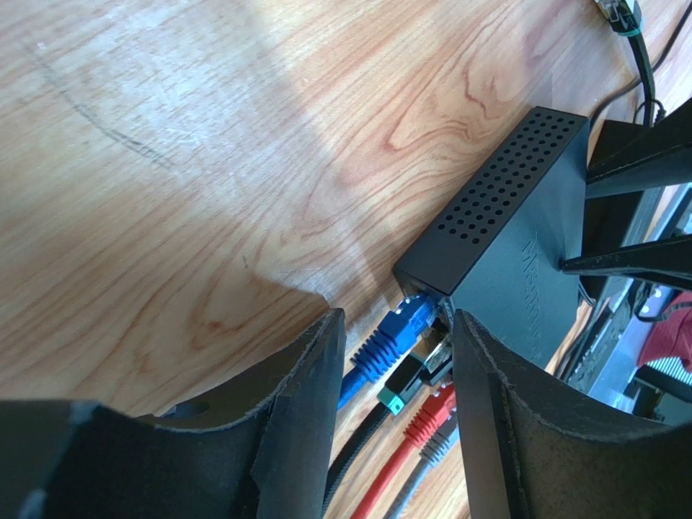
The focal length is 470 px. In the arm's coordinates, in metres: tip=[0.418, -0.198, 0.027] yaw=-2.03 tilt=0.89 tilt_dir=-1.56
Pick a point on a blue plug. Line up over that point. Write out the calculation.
Blue plug: pixel (394, 330)
Spot straight below the gripper: (359, 303)
Offset right in the picture ≈ 0.002 m
Offset up in the picture ≈ -0.004 m
Picture right, in the arm's axes = (cos(yaw), sin(yaw)) = (cos(-2.03), sin(-2.03)) = (-0.443, -0.896)
Picture up, in the arm's axes = (-sin(yaw), cos(yaw)) = (0.896, -0.443)
Move = offset right * picture right + offset up * picture up = 0.002 * (-0.443, -0.896) + (-0.004) * (0.896, -0.443) = (-0.004, 0.000) m
New position = tip + move = (0.418, -0.198) + (-0.004, 0.000) = (0.414, -0.198) m
Distance to move = sqrt((-0.004)^2 + 0.000^2) = 0.004 m
Already lined up (within 0.02 m)? 0.004 < 0.02, so yes
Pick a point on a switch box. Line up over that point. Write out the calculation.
Switch box: pixel (516, 270)
Spot straight below the gripper: (359, 303)
Offset right in the picture ≈ 0.064 m
Offset up in the picture ≈ -0.004 m
Picture right, in the arm's axes = (cos(yaw), sin(yaw)) = (cos(-2.03), sin(-2.03)) = (-0.443, -0.896)
Picture up, in the arm's axes = (-sin(yaw), cos(yaw)) = (0.896, -0.443)
Move = offset right * picture right + offset up * picture up = 0.064 * (-0.443, -0.896) + (-0.004) * (0.896, -0.443) = (-0.032, -0.056) m
New position = tip + move = (0.418, -0.198) + (-0.032, -0.056) = (0.386, -0.254) m
Distance to move = sqrt((-0.032)^2 + (-0.056)^2) = 0.064 m
Already lined up (within 0.02 m)? 0.064 >= 0.02, so no
